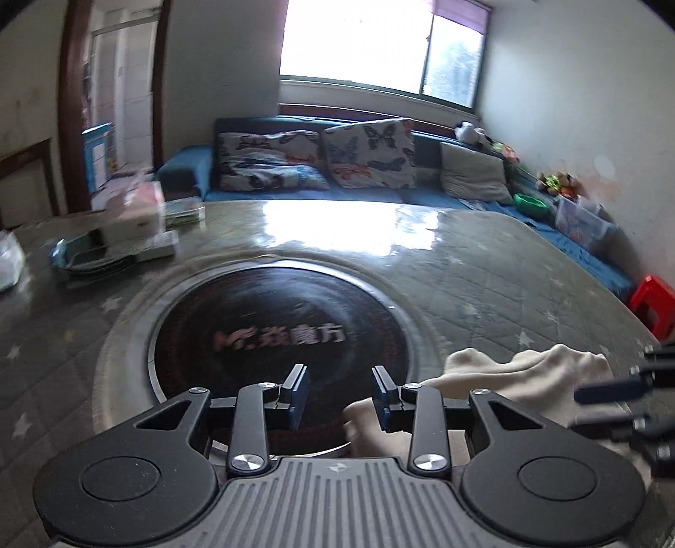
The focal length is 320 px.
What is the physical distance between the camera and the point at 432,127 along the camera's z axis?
2.29m

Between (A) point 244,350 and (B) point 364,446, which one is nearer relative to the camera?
(B) point 364,446

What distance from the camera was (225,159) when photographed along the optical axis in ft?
5.21

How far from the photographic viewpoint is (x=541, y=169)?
82.37 inches

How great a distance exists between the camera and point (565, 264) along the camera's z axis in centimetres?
50.1

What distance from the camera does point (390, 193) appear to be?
179.0 centimetres

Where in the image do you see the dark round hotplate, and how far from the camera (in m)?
(274, 342), 0.264 m

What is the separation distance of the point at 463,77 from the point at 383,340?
3450mm

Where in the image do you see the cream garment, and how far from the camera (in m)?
(519, 380), 0.218 m

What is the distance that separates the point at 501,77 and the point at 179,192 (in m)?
3.06

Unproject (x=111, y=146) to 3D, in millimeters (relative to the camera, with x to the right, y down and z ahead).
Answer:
(-2803, -1846, 2758)

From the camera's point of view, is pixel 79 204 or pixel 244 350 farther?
pixel 79 204

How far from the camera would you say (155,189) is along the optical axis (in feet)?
1.29

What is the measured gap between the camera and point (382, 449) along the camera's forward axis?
6.11 inches

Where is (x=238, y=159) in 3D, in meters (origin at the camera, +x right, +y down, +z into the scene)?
(-0.570, -0.777, 1.588)

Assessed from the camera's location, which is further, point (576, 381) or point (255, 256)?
point (255, 256)

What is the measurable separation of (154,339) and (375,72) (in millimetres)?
3033

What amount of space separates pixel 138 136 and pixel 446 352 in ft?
14.55

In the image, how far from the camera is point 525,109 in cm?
207.7
